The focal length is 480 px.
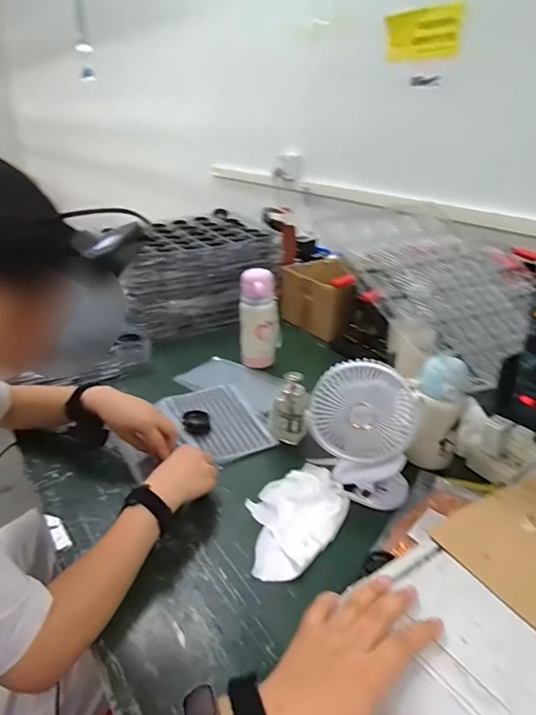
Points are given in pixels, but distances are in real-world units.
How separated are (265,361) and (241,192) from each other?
1.022m

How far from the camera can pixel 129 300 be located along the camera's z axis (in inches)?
44.19

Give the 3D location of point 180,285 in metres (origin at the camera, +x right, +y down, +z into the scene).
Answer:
(-0.217, -0.179, 1.205)

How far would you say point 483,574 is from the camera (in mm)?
429

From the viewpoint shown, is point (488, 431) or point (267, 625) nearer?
point (267, 625)

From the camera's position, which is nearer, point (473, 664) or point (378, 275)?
point (473, 664)

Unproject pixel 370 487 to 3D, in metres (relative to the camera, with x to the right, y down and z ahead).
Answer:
(0.147, 0.188, 0.697)

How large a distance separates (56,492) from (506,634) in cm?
59.4

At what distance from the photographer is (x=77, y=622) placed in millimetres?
480

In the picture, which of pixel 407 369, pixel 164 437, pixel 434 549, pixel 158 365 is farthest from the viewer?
pixel 158 365

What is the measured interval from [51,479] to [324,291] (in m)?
0.728

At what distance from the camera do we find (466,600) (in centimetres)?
39.9

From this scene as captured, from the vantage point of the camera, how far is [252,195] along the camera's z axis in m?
1.850

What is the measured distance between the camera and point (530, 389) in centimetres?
64.6

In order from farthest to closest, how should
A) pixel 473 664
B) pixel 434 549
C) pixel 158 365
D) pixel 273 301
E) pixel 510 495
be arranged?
1. pixel 158 365
2. pixel 273 301
3. pixel 510 495
4. pixel 434 549
5. pixel 473 664

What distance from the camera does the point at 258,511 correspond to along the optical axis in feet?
2.215

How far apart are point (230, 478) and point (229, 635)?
25.6 cm

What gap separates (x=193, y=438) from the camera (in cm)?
83.3

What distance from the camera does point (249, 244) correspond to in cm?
126.9

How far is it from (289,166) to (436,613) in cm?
170.1

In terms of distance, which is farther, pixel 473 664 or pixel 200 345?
pixel 200 345

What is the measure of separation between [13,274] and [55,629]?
347 millimetres

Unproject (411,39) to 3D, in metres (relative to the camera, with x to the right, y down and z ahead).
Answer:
(0.375, -0.833, 1.269)
